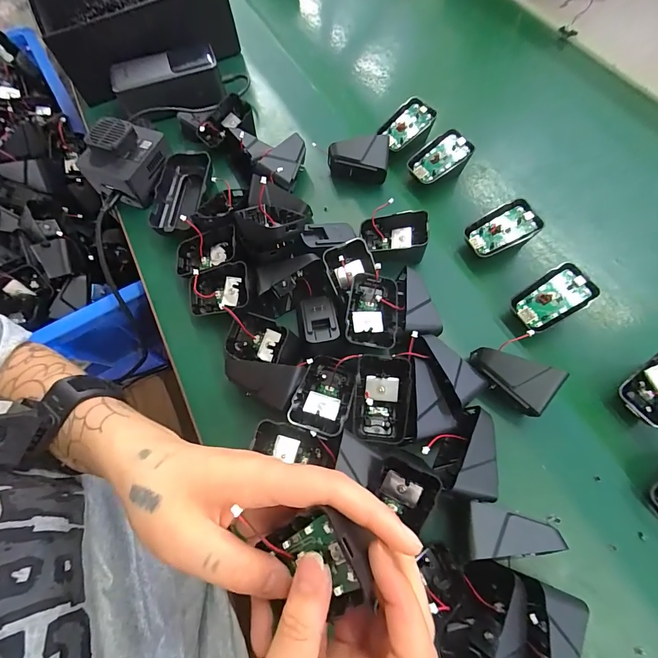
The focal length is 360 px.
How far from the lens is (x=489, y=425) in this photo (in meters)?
0.272

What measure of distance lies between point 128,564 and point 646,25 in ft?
3.412

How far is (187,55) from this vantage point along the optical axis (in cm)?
46.3

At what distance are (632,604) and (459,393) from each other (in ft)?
0.618

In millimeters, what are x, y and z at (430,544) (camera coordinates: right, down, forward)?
(74, 156, 261)

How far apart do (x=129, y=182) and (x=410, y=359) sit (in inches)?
13.63

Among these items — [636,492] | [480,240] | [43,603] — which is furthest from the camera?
[480,240]

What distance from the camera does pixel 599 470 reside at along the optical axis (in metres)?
0.298

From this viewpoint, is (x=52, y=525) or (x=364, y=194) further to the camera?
(x=364, y=194)

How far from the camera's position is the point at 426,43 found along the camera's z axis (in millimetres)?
818

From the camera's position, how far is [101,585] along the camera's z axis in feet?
0.902

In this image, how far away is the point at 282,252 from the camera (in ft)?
1.132

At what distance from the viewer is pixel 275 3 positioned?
0.630m

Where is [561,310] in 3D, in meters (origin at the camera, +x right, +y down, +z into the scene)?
(0.217, -0.017, 0.337)

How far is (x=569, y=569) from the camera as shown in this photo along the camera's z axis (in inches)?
10.43

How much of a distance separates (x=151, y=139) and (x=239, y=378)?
0.979 ft

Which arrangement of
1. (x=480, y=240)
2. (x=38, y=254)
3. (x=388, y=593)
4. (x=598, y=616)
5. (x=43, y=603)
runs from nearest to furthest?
(x=388, y=593) < (x=43, y=603) < (x=598, y=616) < (x=480, y=240) < (x=38, y=254)

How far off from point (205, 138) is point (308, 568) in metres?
0.469

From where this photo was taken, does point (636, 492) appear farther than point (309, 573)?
Yes

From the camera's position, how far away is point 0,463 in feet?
0.670

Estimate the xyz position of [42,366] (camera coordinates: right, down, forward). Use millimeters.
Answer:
(-219, 29, 276)

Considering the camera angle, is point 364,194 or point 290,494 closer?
point 290,494

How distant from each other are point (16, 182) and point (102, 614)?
0.488m
